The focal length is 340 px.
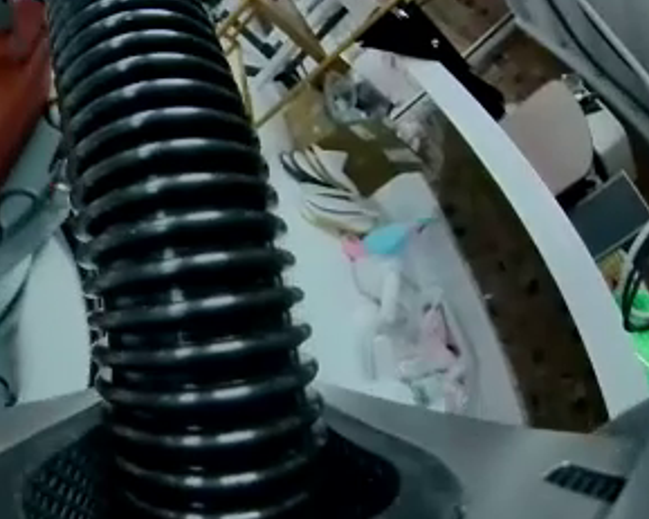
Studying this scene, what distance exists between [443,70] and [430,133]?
0.801 metres

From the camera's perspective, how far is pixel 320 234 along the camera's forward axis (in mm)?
819

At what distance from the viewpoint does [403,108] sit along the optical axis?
1.377 meters

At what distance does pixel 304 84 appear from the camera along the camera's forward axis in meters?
0.739

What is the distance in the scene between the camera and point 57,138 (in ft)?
0.667

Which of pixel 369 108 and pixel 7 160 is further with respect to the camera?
pixel 369 108

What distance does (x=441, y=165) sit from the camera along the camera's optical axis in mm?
1301

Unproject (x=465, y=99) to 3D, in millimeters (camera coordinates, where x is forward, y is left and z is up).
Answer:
(556, -252, 256)

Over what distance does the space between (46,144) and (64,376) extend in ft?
1.238

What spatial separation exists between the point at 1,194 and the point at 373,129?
85.8 centimetres

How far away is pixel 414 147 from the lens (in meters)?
1.145

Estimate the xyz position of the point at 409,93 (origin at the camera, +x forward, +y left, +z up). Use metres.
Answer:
(1.338, -0.376, 0.654)

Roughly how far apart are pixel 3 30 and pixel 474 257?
4.139 ft

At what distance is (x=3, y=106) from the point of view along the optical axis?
127 mm

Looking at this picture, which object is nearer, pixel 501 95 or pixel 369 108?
pixel 501 95

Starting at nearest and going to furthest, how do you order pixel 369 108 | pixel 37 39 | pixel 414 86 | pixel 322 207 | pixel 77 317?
pixel 37 39, pixel 77 317, pixel 322 207, pixel 369 108, pixel 414 86

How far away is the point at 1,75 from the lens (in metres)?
0.123

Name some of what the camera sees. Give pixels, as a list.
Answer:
- ribbed hose (171, 205)
